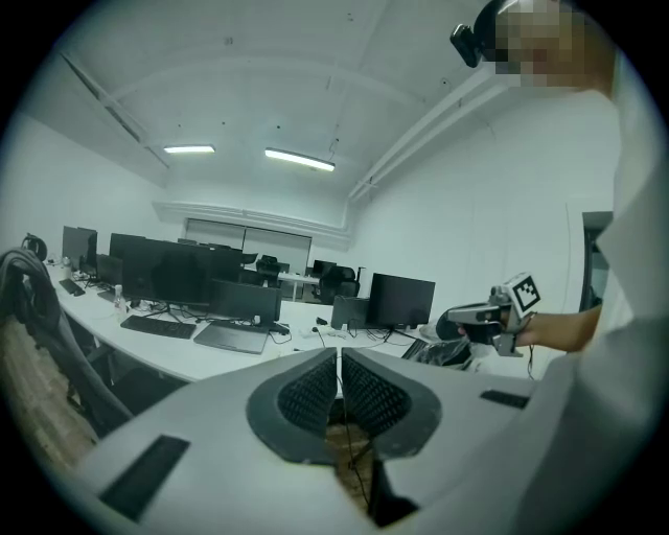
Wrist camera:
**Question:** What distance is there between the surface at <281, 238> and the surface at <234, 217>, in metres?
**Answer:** Approximately 1.314 m

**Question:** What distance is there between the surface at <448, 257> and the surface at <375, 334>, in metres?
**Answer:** Approximately 1.042 m

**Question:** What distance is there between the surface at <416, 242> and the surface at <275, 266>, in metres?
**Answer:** Approximately 2.647 m

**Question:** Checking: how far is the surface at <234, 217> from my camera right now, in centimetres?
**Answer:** Approximately 338.5 cm

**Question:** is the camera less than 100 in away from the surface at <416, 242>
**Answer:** Yes

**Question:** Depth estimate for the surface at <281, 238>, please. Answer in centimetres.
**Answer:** Approximately 406.8 cm

